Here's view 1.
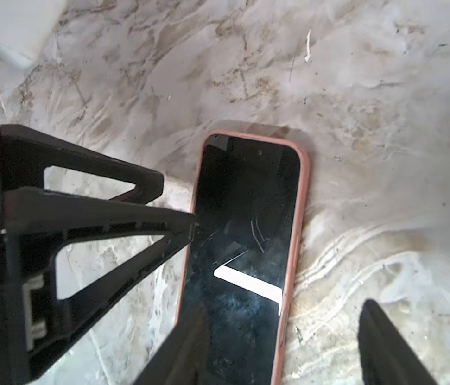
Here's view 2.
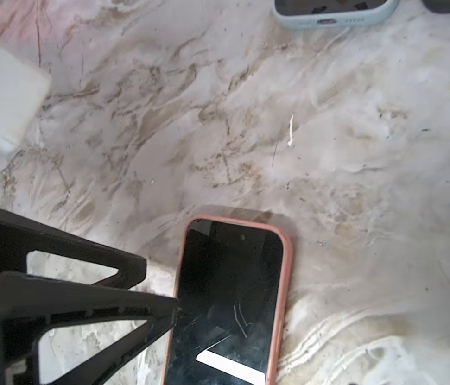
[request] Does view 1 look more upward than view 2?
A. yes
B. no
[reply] B. no
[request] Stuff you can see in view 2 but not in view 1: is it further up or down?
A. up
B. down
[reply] A. up
